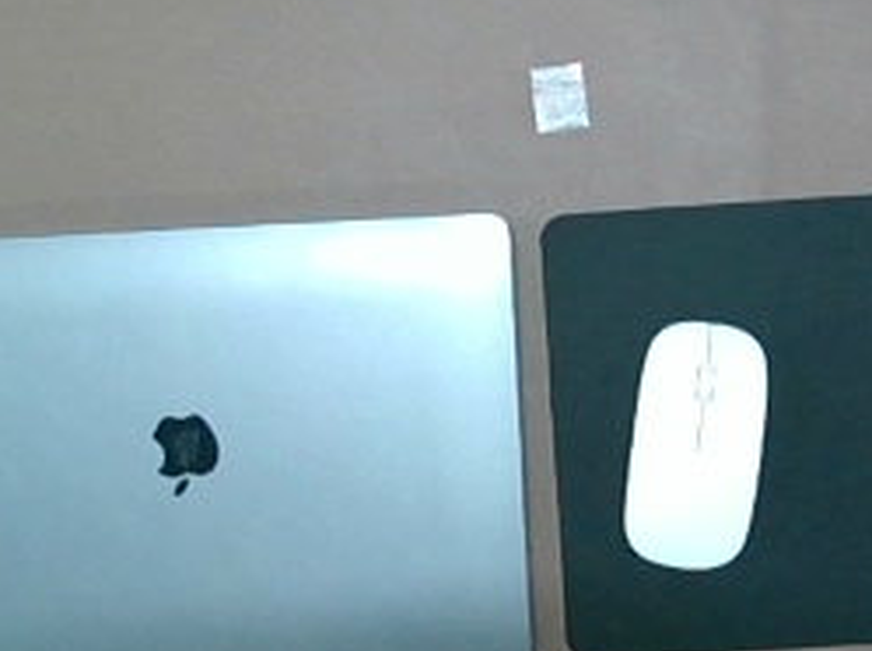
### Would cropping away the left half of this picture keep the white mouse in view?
yes

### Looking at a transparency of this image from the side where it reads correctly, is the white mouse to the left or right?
right

